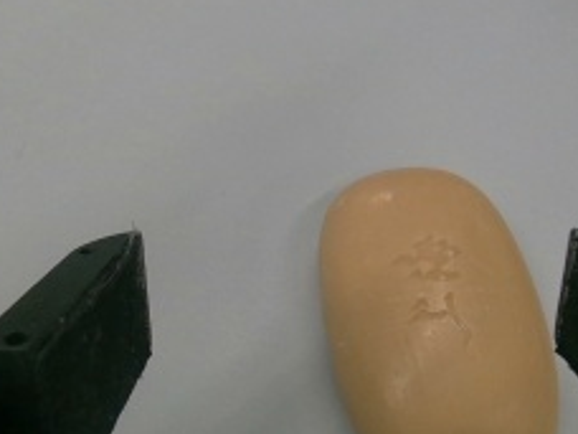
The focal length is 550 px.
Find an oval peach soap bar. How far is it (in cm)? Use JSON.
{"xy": [437, 326], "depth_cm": 13.7}
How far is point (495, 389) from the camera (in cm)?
13.1
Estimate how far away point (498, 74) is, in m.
0.213
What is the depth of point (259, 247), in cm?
17.9
